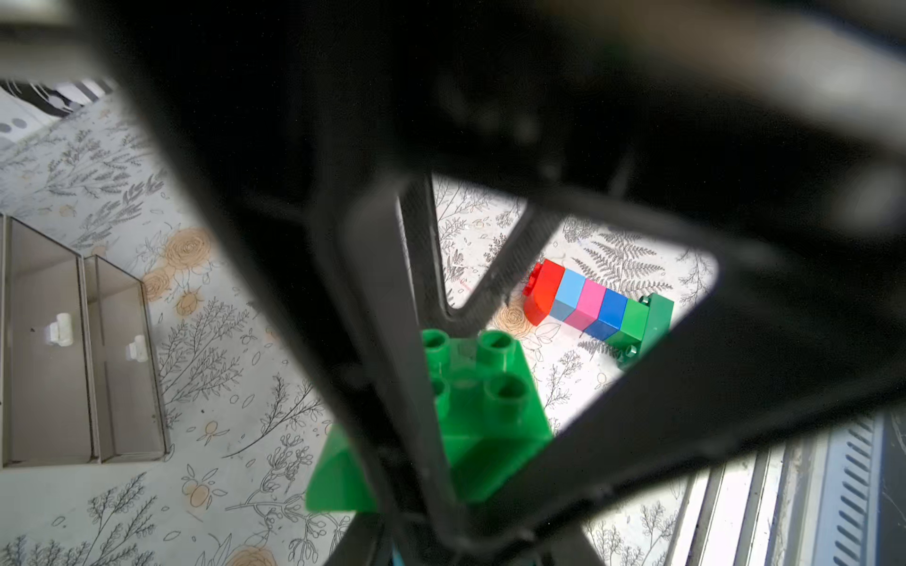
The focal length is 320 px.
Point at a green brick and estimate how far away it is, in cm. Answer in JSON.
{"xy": [627, 337], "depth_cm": 26.7}
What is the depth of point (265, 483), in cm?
23.3
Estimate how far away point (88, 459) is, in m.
0.183
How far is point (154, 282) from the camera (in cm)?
28.8
